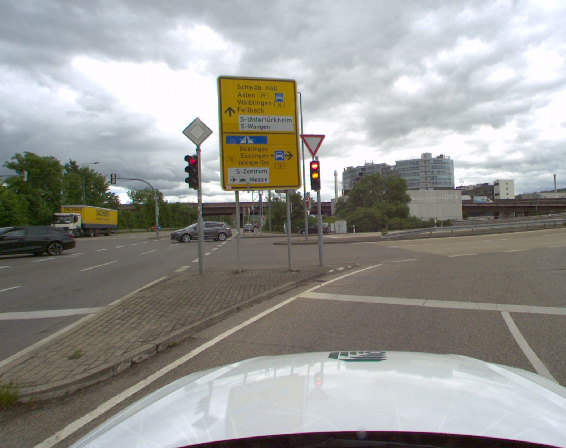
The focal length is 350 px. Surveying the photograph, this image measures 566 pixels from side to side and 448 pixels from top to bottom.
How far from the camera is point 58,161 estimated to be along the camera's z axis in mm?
49763

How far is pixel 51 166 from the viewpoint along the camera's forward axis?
162ft

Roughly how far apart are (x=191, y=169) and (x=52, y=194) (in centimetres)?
4917

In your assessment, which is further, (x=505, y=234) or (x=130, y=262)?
(x=505, y=234)

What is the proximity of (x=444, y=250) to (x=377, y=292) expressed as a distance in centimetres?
981

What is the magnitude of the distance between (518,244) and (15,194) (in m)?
52.8

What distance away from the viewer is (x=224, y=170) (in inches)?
411

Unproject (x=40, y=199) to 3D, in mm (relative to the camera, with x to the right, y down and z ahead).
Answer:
(-28248, -3001, 48885)

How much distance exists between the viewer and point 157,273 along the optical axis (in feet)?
39.9

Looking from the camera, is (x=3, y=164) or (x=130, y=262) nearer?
(x=130, y=262)

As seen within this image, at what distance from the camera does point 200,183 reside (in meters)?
10.4

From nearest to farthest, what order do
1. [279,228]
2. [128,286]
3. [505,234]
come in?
[128,286] < [505,234] < [279,228]

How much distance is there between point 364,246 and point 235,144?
1111cm

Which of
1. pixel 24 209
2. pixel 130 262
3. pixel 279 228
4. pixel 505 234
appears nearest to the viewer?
pixel 130 262

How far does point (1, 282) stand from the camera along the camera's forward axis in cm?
1139

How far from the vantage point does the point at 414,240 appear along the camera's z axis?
22182 millimetres

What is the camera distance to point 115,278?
11.3 metres

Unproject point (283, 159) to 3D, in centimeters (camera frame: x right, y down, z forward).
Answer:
(8, -189, 1052)

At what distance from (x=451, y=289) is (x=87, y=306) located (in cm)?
705

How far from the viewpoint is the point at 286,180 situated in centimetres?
1048

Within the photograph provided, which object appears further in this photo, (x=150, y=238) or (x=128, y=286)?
(x=150, y=238)

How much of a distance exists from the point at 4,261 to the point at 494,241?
23.7 meters

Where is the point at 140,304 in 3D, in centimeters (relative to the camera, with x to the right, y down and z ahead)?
(-232, 134, 657)
